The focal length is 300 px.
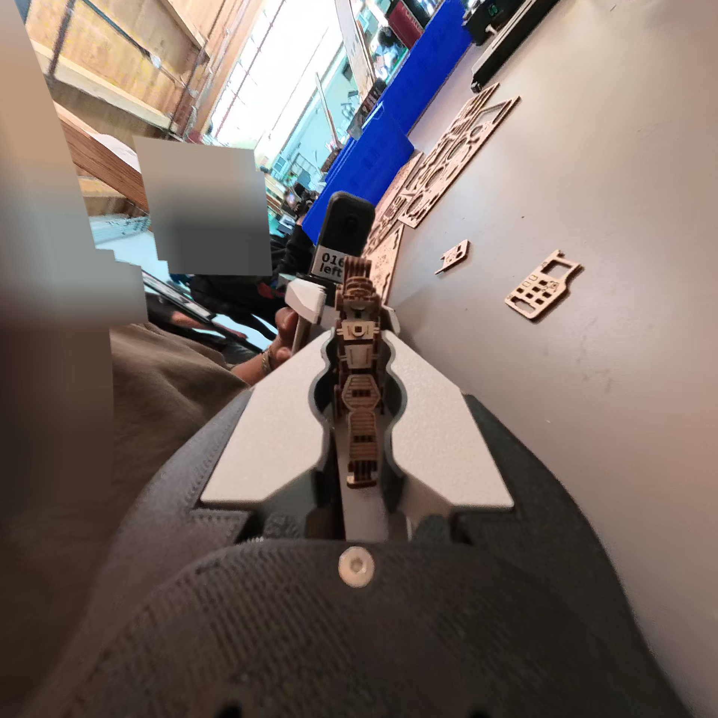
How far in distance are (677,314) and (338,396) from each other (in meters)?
0.137

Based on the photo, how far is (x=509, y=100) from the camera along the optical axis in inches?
13.24

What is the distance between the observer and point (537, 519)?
61 mm

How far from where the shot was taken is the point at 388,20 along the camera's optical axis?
0.889 m

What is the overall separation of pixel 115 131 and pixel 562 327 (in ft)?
18.499

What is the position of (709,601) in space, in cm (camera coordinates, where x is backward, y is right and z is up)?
(-7.4, 8.6, -5.9)

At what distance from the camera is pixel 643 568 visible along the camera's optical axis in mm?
85

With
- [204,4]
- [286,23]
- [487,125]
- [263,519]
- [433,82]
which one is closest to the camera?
[263,519]

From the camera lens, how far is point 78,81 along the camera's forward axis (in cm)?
291.2

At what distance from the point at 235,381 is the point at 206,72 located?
248.07 inches

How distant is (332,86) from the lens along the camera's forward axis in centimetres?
463.0

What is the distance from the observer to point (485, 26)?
592mm

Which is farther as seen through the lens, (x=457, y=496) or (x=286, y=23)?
(x=286, y=23)

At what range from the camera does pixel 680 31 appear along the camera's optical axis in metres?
0.182

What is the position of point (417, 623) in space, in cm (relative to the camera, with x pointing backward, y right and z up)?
(-4.4, 0.9, -3.8)

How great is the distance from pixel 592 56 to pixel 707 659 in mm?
381

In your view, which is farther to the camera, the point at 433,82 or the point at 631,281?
the point at 433,82
